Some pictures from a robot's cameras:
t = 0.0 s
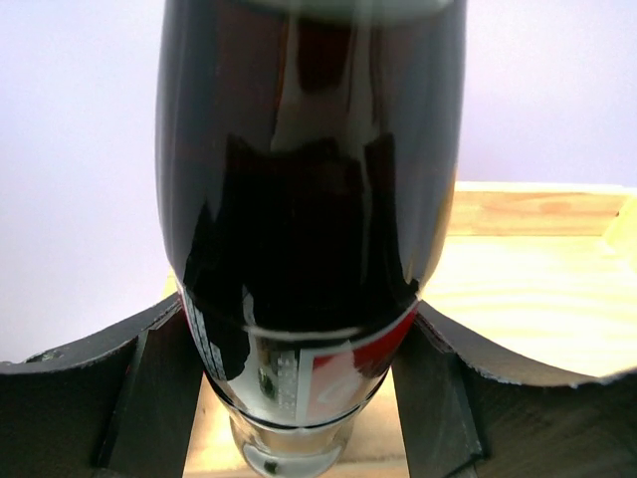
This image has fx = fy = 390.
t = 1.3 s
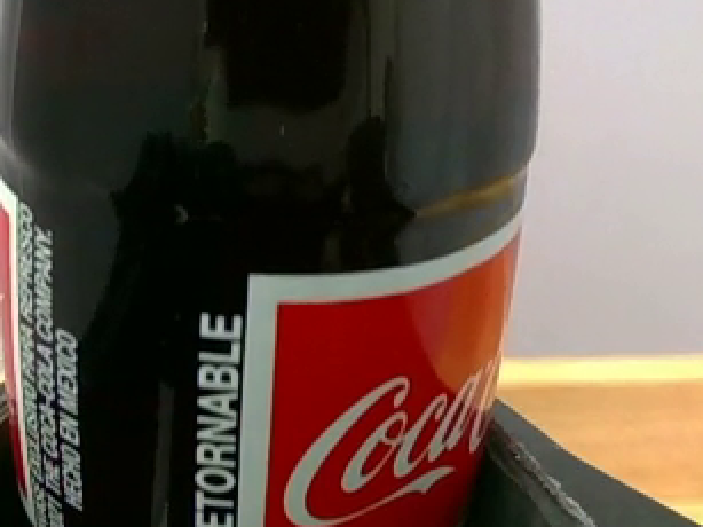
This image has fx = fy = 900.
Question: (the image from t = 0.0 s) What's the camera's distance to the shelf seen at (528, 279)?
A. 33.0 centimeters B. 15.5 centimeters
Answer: A

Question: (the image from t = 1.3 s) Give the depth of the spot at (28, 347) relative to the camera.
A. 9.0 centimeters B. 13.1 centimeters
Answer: A

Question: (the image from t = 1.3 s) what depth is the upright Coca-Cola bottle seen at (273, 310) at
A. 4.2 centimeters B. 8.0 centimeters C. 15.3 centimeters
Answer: B

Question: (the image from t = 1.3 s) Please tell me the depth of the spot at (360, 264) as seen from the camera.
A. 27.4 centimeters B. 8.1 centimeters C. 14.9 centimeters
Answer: B

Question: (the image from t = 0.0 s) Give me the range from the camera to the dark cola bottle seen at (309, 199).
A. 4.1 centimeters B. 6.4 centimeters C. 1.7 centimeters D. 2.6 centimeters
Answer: B

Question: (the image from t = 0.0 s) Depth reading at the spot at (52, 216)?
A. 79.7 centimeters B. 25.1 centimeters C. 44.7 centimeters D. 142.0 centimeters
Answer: C

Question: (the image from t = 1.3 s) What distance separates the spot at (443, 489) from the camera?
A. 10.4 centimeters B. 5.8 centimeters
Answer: A

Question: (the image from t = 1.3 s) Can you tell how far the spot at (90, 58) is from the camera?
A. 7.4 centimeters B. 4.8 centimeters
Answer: A

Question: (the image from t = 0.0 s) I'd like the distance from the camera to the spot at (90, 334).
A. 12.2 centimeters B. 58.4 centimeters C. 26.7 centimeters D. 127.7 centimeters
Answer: B

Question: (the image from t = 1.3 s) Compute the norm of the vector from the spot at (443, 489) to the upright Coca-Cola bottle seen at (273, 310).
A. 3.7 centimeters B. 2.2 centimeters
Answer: A

